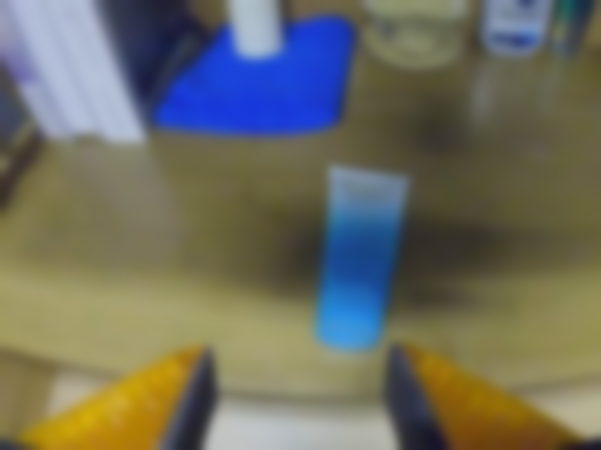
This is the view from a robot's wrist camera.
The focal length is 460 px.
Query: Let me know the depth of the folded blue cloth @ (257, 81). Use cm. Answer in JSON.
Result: {"result_cm": 32.9}
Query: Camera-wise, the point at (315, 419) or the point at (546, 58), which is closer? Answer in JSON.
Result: {"result": "point at (315, 419)"}
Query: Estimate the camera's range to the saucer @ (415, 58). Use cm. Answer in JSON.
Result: {"result_cm": 33.5}
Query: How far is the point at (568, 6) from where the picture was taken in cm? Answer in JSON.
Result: {"result_cm": 32.0}
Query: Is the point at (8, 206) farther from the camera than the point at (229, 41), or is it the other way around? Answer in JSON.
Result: {"result": "point at (229, 41)"}
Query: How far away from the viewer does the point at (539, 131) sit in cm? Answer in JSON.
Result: {"result_cm": 29.7}
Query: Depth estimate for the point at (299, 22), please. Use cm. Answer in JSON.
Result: {"result_cm": 38.4}
